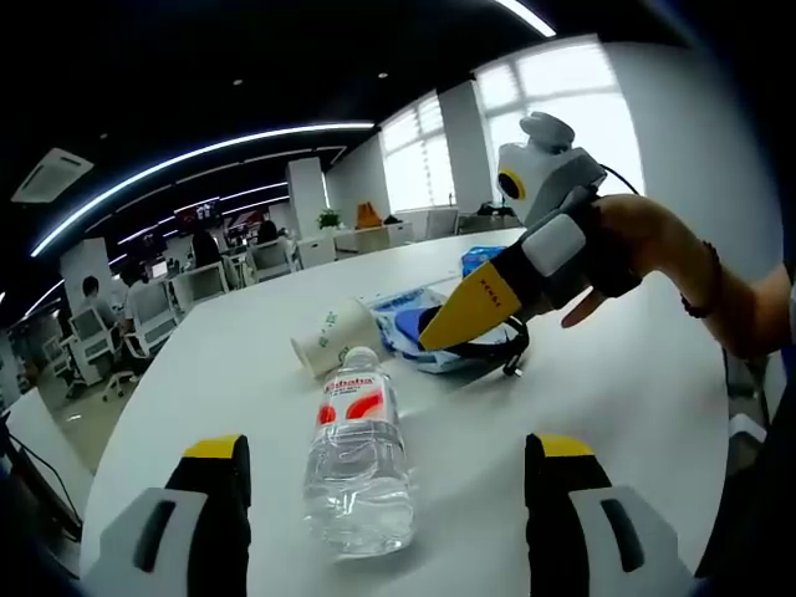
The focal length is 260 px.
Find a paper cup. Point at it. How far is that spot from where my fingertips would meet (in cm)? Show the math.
Where the fingertips would meet: pixel (390, 416), depth ≈ 12.4 cm
Paper cup: pixel (346, 326), depth ≈ 28.0 cm
Ahead = object depth − fingertip depth = 28.0 − 12.4 = 15.6 cm
Right of the fingertips ≈ -5.1 cm
Down from the fingertips ≈ -3.8 cm
Distance = √(ahead² + right² + down²) = √(15.6² + (-5.1)² + (-3.8)²) = 16.8 cm
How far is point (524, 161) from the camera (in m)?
0.15
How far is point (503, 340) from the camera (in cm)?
26.6
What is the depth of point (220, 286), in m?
2.08
